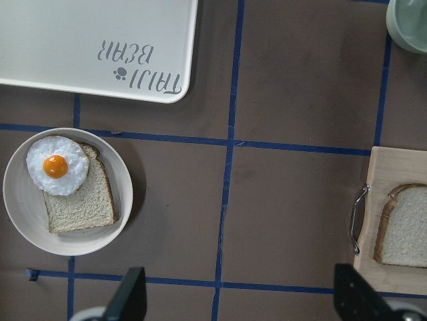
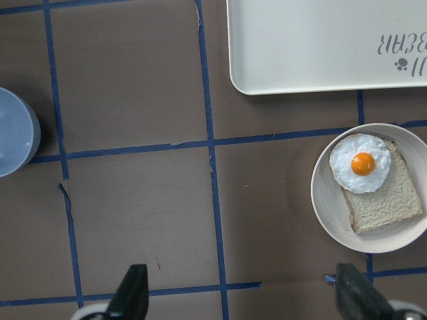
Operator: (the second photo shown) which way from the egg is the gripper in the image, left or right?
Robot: left
